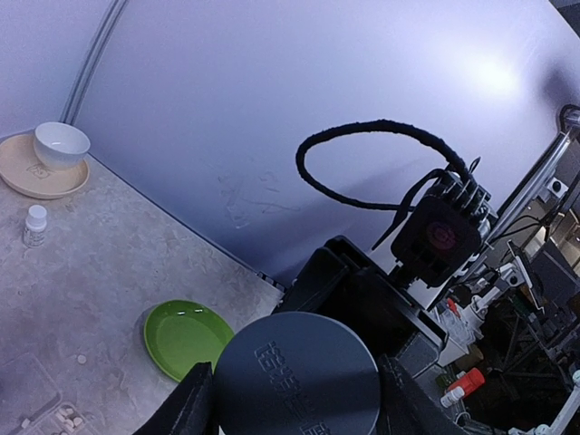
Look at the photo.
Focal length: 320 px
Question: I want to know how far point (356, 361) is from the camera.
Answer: 8.5 centimetres

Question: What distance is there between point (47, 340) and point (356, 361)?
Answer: 38.7 centimetres

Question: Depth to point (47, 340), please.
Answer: 28.8 centimetres

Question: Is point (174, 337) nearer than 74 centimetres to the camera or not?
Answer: Yes

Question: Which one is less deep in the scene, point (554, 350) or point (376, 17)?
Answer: Point (376, 17)

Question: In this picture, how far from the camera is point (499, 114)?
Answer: 56.9 centimetres

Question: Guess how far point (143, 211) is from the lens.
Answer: 60.5 centimetres

